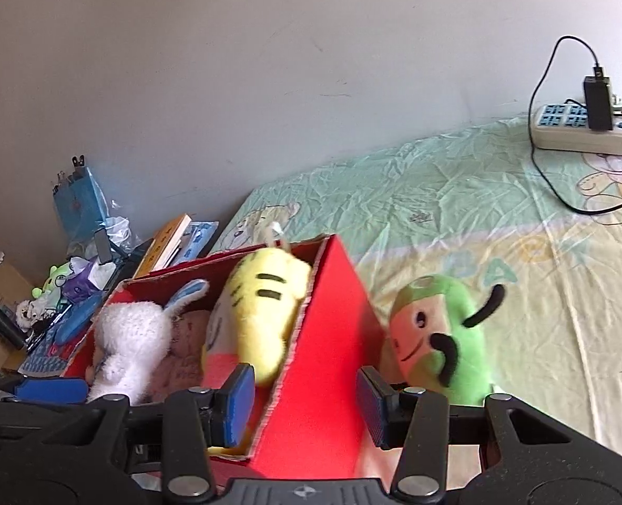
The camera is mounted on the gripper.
Input: is the spot at 515,259 nearer to camera compared to the spot at 6,298
Output: Yes
Input: camera to the spot at 450,70 distance pls
Output: Close to 56.5 cm.
Input: Depth of the spot at 191,437 from the viewer?
Output: Depth: 7.0 cm.
Input: So which is further, the spot at 428,472 or the spot at 381,24?
Output: Probably the spot at 381,24.
Input: 40 cm — is the spot at 330,128 closer than that to the camera?
Output: No
Input: What's the distance between the spot at 428,472 and the spot at 381,24?
Output: Around 64.2 cm, point to point.
